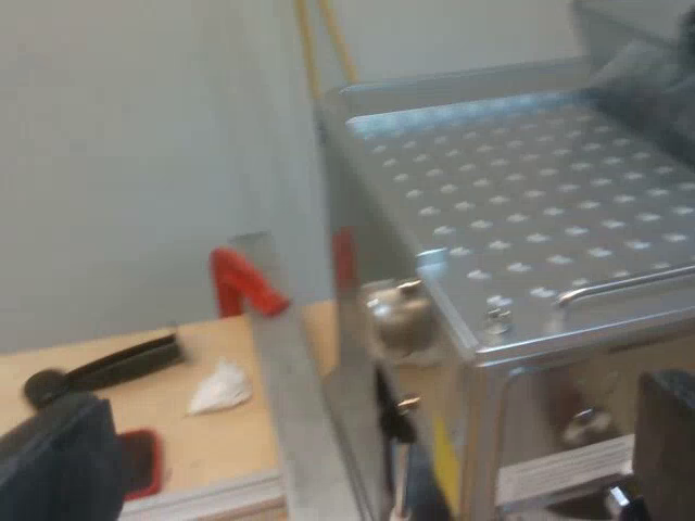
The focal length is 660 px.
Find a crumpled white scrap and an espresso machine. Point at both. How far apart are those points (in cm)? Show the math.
Crumpled white scrap: at (223, 385), depth ≈ 61.7 cm
Espresso machine: at (521, 217), depth ≈ 29.0 cm
Gap across the image ≈ 23.5 cm
Depth gap = 61.7 - 29.0 = 32.7 cm
Straight-line distance = √(gap across the image² + depth gap²) = √(23.5² + 32.7²) = 40.3 cm
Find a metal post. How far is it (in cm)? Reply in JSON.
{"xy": [293, 402], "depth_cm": 56.7}
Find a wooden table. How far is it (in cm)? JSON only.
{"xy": [217, 434], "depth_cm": 60.1}
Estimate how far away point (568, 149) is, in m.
0.34
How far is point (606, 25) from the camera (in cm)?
36.5
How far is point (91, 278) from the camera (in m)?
0.81
